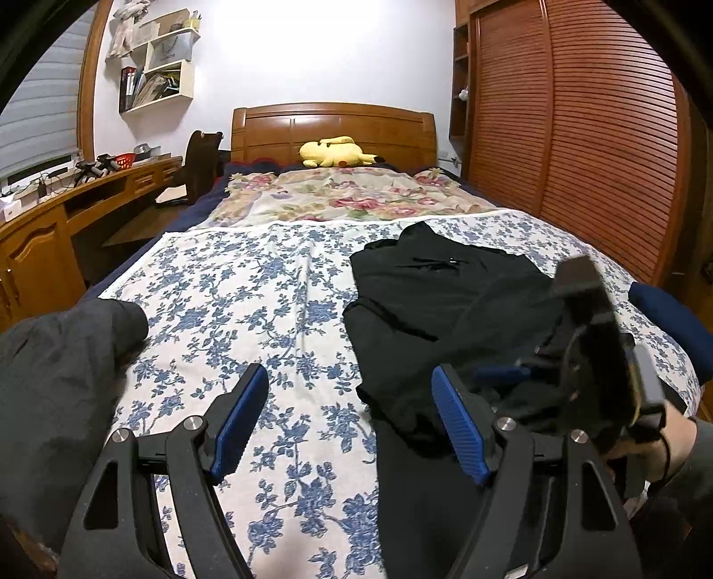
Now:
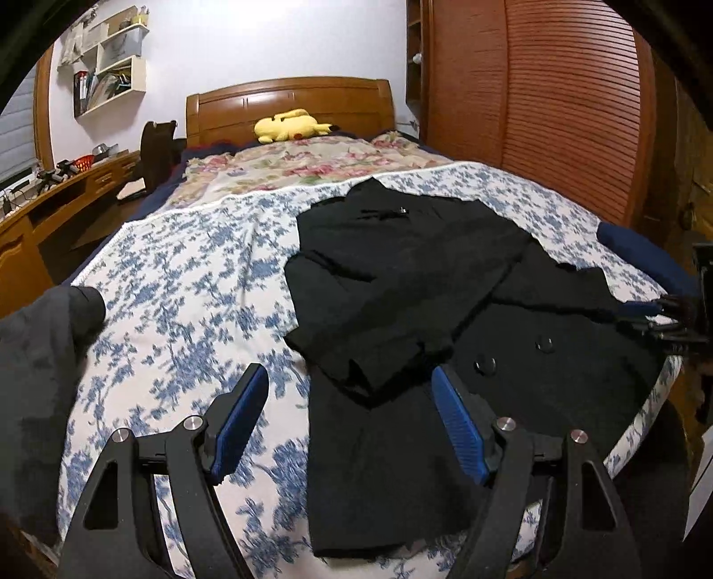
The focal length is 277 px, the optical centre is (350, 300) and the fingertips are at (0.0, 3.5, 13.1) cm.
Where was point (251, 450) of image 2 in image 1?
[322, 503]
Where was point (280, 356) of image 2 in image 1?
[345, 411]
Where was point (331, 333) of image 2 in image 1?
[396, 391]
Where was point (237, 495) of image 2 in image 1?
[311, 544]
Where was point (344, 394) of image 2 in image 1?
[410, 448]
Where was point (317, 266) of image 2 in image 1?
[374, 316]
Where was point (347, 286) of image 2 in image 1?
[405, 341]
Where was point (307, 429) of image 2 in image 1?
[375, 484]
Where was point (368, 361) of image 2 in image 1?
[433, 410]
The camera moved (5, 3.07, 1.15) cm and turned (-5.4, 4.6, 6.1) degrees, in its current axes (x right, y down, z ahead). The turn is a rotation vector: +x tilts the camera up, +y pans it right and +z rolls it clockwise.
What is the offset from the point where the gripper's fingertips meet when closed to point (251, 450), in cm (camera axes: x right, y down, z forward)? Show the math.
Match in image 1: (322, 503)
Lens distortion: too large to triangulate
Depth by eye: about 16.5 cm
Right of the camera: about -6.9 cm
Down from the camera: about 10.5 cm
From the fingertips = (right, down, depth) - fingertips = (-6.9, 10.5, 16.5) - (0.0, 3.5, 13.1) = (-6.9, 7.0, 3.4) cm
Would closing now pinch that exact spot? no
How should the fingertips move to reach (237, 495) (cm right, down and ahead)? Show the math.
Match in image 1: (311, 544)
Lens distortion: too large to triangulate
Depth by eye: about 13.3 cm
Right of the camera: about -7.2 cm
Down from the camera: about 12.5 cm
From the fingertips = (right, down, depth) - fingertips = (-7.2, 12.5, 13.3) - (0.0, 3.5, 13.1) = (-7.2, 9.0, 0.2) cm
Would closing now pinch that exact spot? no
